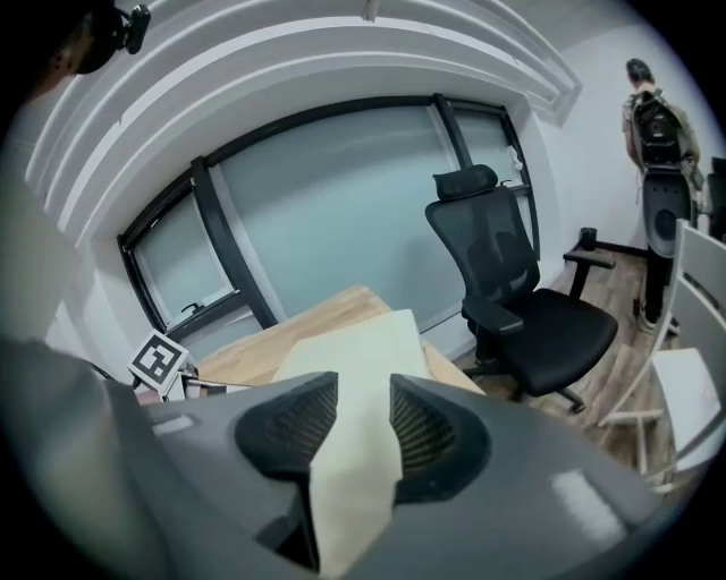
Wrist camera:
Question: How far is pixel x=345, y=383 from where the picture was taken? I need it in cm.
Answer: 19.9cm

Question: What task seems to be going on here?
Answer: The gripper seems to be grasping or handling a pale, flat, flexible item at the table.

Question: If you measured from the camera, how much farther would the point @ x=352, y=351 be than pixel x=365, y=398? I need it in cm.
Answer: 8.1cm

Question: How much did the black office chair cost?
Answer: I can't tell its price from the photo.

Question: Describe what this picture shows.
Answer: A wide-angle view from a gripper shows its two dark ribbed fingers around a pale yellow sheet-like item, with a wooden table, a black office chair, a white chair, frosted windows and a person in the background.

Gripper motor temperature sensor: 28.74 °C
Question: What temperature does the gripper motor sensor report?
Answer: 28.74 °C

